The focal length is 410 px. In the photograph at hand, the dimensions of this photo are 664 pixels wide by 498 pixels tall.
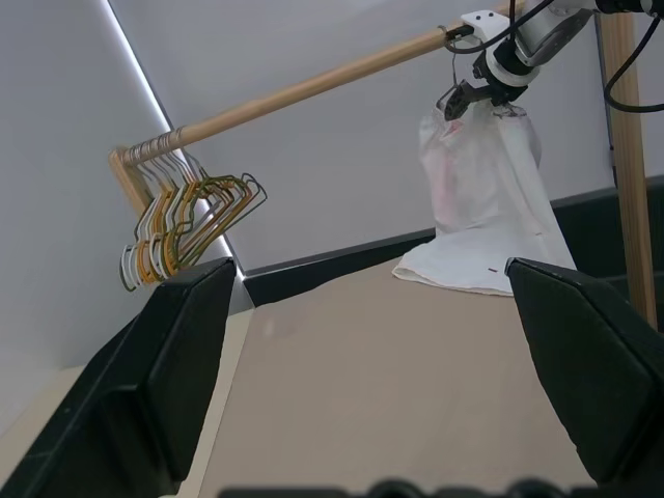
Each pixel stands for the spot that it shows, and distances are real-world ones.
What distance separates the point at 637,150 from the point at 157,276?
0.73 meters

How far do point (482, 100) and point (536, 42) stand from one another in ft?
0.46

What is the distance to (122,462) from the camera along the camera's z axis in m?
0.06

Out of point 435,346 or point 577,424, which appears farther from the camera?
point 435,346

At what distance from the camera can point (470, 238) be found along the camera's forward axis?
2.186 ft

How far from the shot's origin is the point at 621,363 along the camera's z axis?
0.06 metres

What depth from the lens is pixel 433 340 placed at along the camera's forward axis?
1.557ft

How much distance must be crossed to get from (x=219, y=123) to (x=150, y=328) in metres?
0.66

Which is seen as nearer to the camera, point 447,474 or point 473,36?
point 447,474

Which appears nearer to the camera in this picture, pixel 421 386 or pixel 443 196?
pixel 421 386

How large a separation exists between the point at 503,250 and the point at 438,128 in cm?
21.1

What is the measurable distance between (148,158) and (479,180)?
0.54 metres

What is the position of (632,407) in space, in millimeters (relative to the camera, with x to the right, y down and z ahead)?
(45, 24, 62)

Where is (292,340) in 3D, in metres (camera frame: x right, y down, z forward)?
(-0.060, 0.133, 0.596)

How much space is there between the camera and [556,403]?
0.271 feet

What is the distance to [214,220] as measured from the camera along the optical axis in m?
0.74

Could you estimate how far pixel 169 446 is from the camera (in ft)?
0.22

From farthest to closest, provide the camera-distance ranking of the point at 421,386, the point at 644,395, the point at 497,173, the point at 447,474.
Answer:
1. the point at 497,173
2. the point at 421,386
3. the point at 447,474
4. the point at 644,395

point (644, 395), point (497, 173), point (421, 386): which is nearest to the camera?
point (644, 395)

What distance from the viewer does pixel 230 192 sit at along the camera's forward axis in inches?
31.48

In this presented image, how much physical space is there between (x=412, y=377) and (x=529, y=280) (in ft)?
1.19

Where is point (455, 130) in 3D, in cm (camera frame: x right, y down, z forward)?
(18.4, -18.0, 61.7)

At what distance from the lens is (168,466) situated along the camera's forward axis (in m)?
0.07
